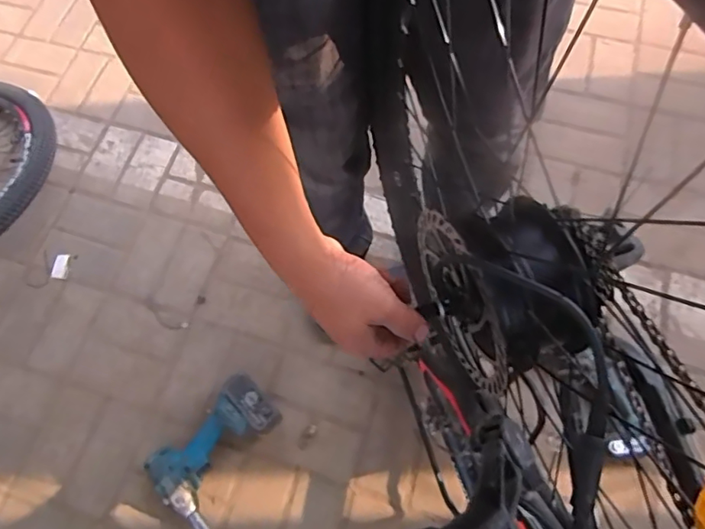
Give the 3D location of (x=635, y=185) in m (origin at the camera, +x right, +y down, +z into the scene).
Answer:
(0.626, -0.181, 1.257)

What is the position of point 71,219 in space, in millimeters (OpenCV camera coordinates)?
(-635, -103, 1121)

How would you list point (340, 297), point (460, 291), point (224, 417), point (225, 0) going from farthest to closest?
1. point (224, 417)
2. point (460, 291)
3. point (340, 297)
4. point (225, 0)

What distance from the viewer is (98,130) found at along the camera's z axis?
3.971 ft

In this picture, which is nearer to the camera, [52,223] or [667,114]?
[52,223]

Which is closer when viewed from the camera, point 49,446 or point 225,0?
point 225,0

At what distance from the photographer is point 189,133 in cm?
31.5

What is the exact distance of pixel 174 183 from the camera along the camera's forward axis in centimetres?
115.9

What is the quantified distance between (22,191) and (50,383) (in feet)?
1.266

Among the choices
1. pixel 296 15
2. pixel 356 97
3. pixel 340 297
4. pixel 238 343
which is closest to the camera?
pixel 340 297

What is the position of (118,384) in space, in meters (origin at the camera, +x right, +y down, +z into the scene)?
(-0.457, 0.233, 0.990)

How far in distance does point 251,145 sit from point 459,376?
12.24 inches

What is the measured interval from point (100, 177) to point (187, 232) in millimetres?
255

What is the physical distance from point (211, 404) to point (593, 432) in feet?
2.558

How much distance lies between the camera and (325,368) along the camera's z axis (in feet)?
3.331

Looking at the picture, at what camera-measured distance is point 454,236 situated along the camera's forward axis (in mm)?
394

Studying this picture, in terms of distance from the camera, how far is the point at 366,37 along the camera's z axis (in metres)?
0.546

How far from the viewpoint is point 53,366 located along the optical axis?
3.278 ft

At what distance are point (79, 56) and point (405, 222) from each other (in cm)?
106.0

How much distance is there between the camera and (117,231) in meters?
1.106

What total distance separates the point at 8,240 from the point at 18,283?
0.110 m

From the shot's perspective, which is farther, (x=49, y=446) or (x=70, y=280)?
(x=70, y=280)

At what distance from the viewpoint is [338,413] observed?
0.998 meters
